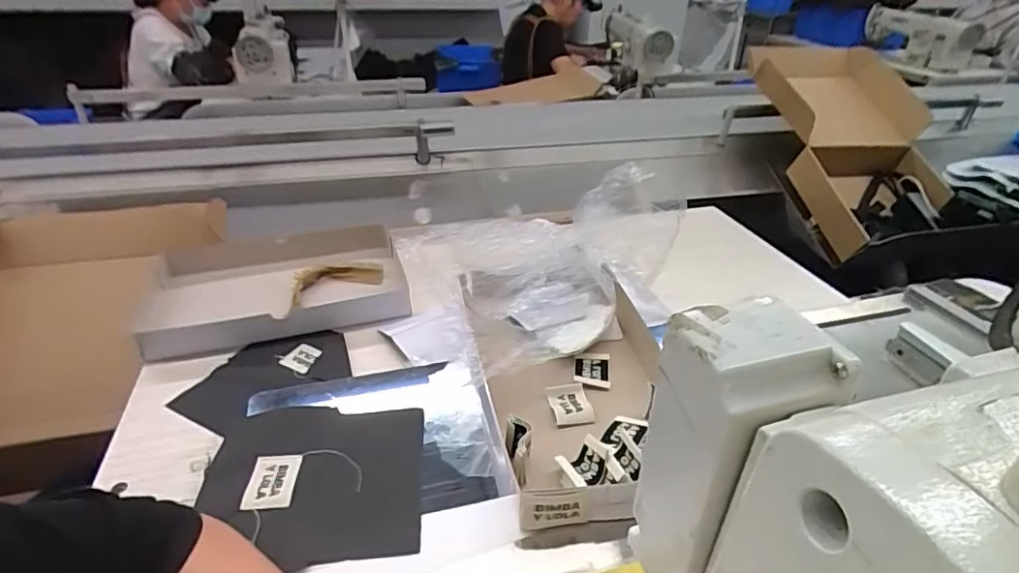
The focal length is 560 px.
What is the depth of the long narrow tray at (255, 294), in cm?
68.5
